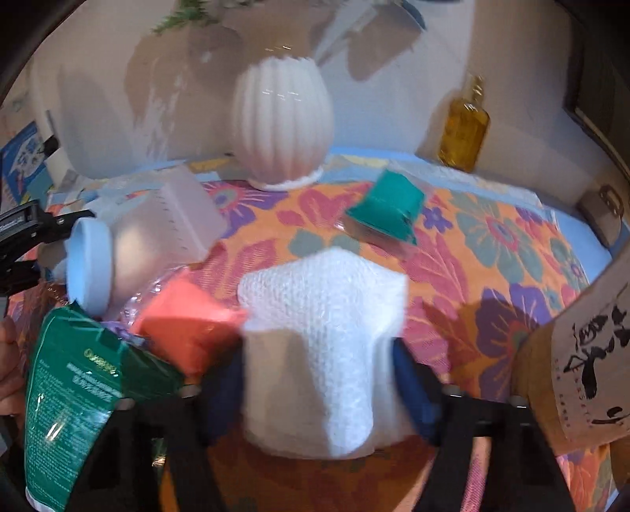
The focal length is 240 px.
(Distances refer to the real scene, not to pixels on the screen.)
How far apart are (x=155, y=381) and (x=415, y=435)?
13.2 centimetres

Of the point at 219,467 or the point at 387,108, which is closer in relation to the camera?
the point at 219,467

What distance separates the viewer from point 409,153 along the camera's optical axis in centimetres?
27.7

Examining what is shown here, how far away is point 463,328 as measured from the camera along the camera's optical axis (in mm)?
125

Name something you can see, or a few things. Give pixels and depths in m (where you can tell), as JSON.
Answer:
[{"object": "teal packet", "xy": [388, 208], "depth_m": 0.146}, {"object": "dark green pouch", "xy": [75, 397]}, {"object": "coral packet", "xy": [185, 327], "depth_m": 0.101}]

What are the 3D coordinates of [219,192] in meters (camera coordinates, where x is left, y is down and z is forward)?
(0.092, -0.082, 0.204)

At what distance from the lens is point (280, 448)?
87mm

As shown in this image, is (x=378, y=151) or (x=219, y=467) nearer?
(x=219, y=467)

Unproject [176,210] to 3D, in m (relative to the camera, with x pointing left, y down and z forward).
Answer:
(0.098, -0.048, 0.143)

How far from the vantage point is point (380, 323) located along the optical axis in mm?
111

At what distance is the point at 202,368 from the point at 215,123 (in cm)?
29.8

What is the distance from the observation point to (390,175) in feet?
0.52

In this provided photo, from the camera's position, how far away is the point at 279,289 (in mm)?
116

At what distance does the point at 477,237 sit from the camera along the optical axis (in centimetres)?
16.6

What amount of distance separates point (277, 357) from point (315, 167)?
6.38 inches

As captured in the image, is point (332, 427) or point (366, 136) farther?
point (366, 136)

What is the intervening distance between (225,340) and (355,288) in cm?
6.7

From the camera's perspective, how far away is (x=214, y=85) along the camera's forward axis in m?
0.20
